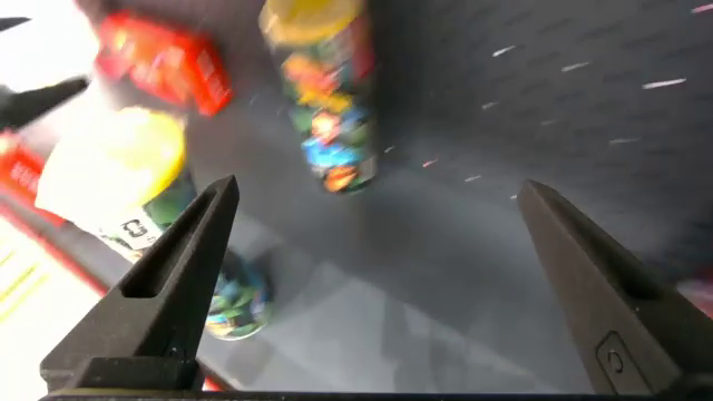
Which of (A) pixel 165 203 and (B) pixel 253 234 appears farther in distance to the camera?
(B) pixel 253 234

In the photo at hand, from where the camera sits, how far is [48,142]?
21.48 inches

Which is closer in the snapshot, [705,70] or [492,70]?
[705,70]

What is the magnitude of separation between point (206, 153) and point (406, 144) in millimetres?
273

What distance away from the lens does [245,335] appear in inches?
13.71

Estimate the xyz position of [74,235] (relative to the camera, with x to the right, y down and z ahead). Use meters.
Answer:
(-0.335, 0.043, 0.431)

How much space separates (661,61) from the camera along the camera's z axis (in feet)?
0.779

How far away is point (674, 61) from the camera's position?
0.233 metres

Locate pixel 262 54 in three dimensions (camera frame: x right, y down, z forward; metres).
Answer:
(-0.110, -0.174, 0.432)

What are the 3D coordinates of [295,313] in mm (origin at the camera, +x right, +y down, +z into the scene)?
(-58, 113, 362)

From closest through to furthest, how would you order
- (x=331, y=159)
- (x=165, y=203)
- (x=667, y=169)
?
(x=165, y=203) < (x=667, y=169) < (x=331, y=159)

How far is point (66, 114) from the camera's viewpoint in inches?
23.25

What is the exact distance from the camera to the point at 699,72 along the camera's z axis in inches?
9.10

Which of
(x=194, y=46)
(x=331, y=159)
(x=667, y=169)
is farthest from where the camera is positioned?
(x=194, y=46)

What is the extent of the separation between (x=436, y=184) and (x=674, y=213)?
0.218 meters

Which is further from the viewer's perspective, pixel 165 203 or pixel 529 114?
pixel 529 114

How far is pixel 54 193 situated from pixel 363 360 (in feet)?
0.868

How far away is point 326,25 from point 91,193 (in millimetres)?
193

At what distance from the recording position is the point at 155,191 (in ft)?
0.625

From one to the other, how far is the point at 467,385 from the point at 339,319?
0.128 m

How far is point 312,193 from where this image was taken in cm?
44.4

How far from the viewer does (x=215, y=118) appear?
21.32 inches

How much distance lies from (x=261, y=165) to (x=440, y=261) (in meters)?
0.255
